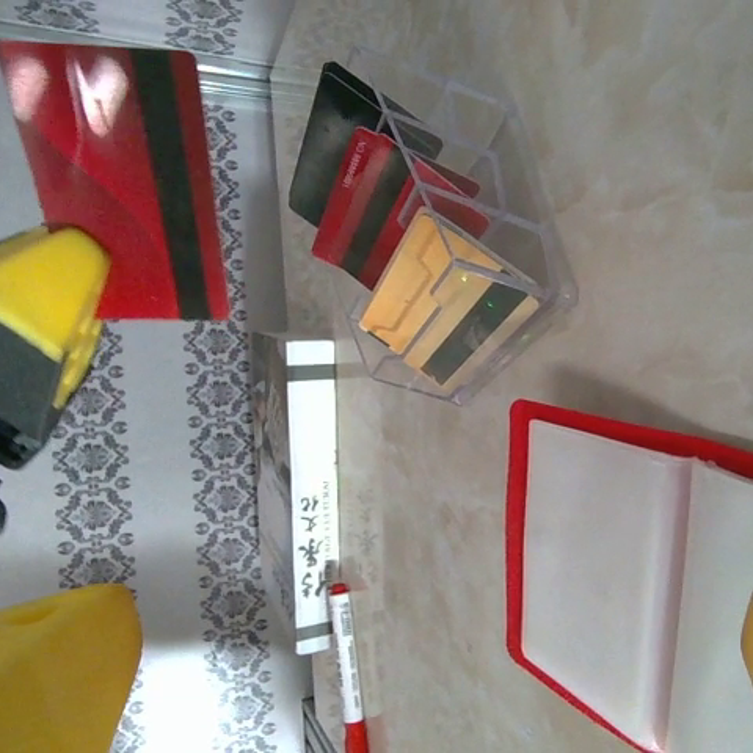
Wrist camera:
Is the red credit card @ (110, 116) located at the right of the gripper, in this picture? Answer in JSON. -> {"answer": false}
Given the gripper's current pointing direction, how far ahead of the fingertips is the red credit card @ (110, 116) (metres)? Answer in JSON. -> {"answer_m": 0.129}
